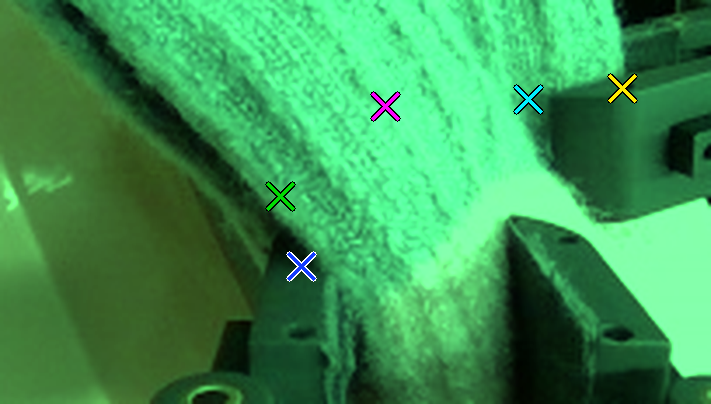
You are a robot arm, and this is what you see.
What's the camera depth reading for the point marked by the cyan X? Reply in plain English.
Approximately 121 mm.

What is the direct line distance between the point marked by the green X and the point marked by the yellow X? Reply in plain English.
I'd say 65 mm.

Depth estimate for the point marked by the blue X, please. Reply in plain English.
91 mm from the camera.

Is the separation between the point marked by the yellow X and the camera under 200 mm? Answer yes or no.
yes

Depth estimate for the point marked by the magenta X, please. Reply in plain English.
96 mm or so.

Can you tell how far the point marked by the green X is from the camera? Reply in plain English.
The point marked by the green X sits about 90 mm away.

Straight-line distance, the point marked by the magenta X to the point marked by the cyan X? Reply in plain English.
Roughly 35 mm.

